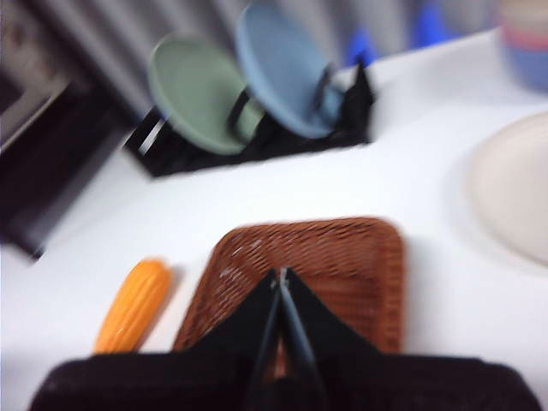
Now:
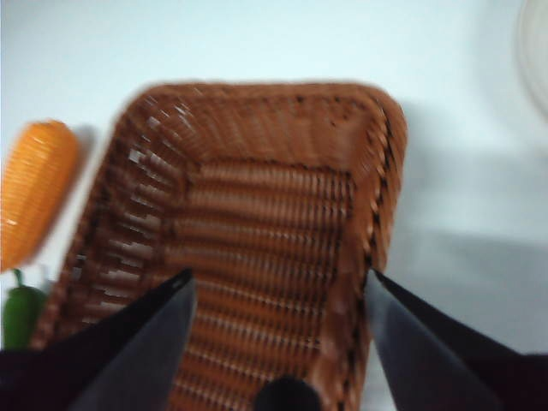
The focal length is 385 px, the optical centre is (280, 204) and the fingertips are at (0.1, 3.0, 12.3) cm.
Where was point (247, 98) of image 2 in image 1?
[300, 229]
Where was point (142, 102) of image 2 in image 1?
[232, 236]
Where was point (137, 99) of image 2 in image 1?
[229, 235]
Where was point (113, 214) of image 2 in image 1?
[209, 313]
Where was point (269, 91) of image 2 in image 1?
[315, 224]
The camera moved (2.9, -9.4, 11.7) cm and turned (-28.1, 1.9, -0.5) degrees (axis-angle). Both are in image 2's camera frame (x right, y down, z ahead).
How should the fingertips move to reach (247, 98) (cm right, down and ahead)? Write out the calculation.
Match in image 1: (300, 229)
Lens distortion: small
Without the rotation = (300, 229) rotated by (28.1, -1.9, 0.5) degrees = (289, 30)
Disparity in y = 30 − 98 = -68 px
Pixels from centre = 30 − 204 = -174 px
Depth = (focal length × move down − pixels from centre × move ahead) / disparity = (385 × (-9.4) − (-174) × 11.7) / (-68) = (-3619 − (-2035.8)) / (-68) = -1583.2 / (-68) = 23.3 cm
Right of the camera = (x − centre x) × depth / focal length = (247 − 280) × 23.3 / 385 = -2.0 cm
Down from the camera = (y − centre y) × depth / focal length = (98 − 204) × 23.3 / 385 = -6.4 cm
From the fingertips = (right, down, depth) − fingertips = (-2.0, -6.4, 23.3) − (0.1, 3.0, 12.3) = (-2.1, -9.4, 11.0) cm
Between the fingers? no
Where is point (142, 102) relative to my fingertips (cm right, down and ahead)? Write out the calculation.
Match in image 1: (232, 236)
Lens distortion: small
Without the rotation = (232, 236) rotated by (28.1, -1.9, 0.5) degrees = (215, 37)
Disparity in x = 215 − 142 = 73 px
Pixels from centre = 215 − 280 = -65 px
Depth = (focal length × move right − pixels from centre × move ahead) / disparity = (385 × 2.9 − (-65) × 11.7) / 73 = (1116.5 − (-760.5)) / 73 = 1877 / 73 = 25.7 cm
Right of the camera = (x − centre x) × depth / focal length = (142 − 280) × 25.7 / 385 = -9.2 cm
Down from the camera = (y − centre y) × depth / focal length = (102 − 204) × 25.7 / 385 = -6.8 cm
From the fingertips = (right, down, depth) − fingertips = (-9.2, -6.8, 25.7) − (0.1, 3.0, 12.3) = (-9.3, -9.8, 13.4) cm
Between the fingers? no
